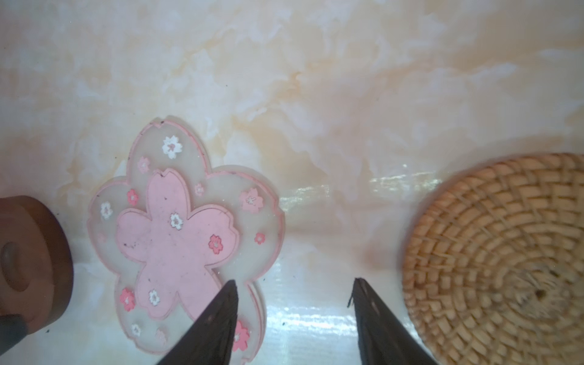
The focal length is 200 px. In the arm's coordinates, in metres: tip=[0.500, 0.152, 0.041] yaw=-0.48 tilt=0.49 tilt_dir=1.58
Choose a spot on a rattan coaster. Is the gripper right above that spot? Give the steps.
Rattan coaster: pixel (506, 258)
Going straight down, the gripper lands at: (303, 272)
Error right in the picture ~ 0.091 m
Error up in the picture ~ 0.018 m
Picture right, in the arm's axes = (cos(yaw), sin(yaw)) = (cos(-0.48), sin(-0.48)) = (0.887, -0.462)
Picture up, in the arm's axes = (-sin(yaw), cos(yaw)) = (0.462, 0.887)
Move = error right * picture right + error up * picture up = 0.091 * (0.887, -0.462) + 0.018 * (0.462, 0.887) = (0.089, -0.026) m
Target = tip + move = (0.500, 0.152) + (0.089, -0.026) = (0.589, 0.126) m
Length of the move = sqrt(0.089**2 + (-0.026)**2) = 0.093 m
Lined up (within 0.02 m)? 0.093 >= 0.02, so no
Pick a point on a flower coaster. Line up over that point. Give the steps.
Flower coaster: pixel (170, 234)
Going straight down, the gripper lands at: (303, 272)
Error right in the picture ~ -0.091 m
Error up in the picture ~ 0.013 m
Picture right, in the arm's axes = (cos(yaw), sin(yaw)) = (cos(-0.48), sin(-0.48)) = (0.887, -0.462)
Picture up, in the arm's axes = (-sin(yaw), cos(yaw)) = (0.462, 0.887)
Move = error right * picture right + error up * picture up = -0.091 * (0.887, -0.462) + 0.013 * (0.462, 0.887) = (-0.075, 0.054) m
Target = tip + move = (0.500, 0.152) + (-0.075, 0.054) = (0.425, 0.206) m
Length of the move = sqrt((-0.075)**2 + 0.054**2) = 0.092 m
Lined up to begin with (within 0.02 m)? 0.092 >= 0.02, so no
